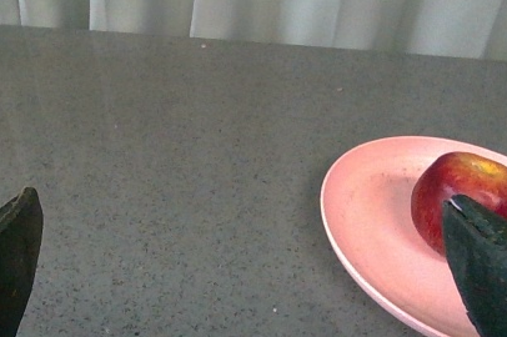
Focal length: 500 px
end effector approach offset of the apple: 8.5 inches.
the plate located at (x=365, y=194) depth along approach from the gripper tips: 10.6 inches.
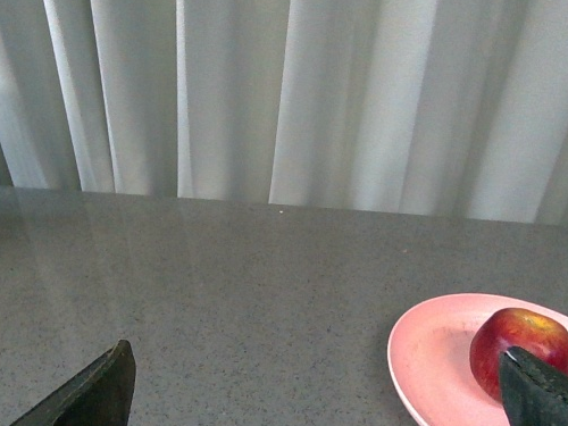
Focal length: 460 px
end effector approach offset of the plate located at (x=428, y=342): 10.8 inches.
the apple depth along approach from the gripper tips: 8.4 inches.
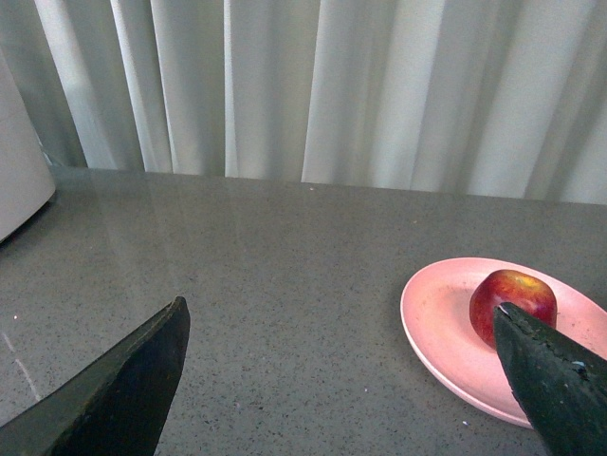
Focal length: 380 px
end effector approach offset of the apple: 8.6 inches.
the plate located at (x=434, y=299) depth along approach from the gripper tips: 10.7 inches.
